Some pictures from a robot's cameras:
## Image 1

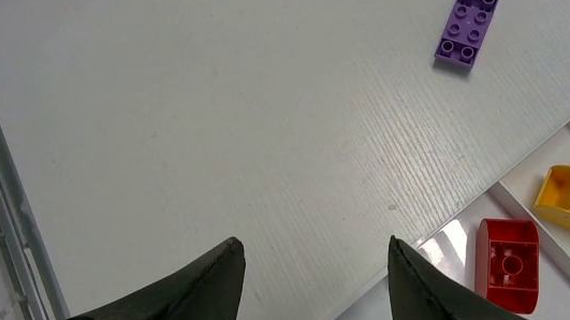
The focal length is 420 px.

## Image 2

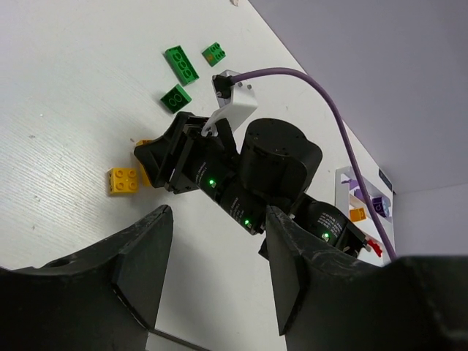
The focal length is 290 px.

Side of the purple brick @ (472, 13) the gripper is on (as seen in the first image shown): left
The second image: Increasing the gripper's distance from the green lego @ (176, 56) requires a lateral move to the right.
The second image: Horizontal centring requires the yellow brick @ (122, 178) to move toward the right.
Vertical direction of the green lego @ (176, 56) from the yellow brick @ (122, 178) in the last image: up
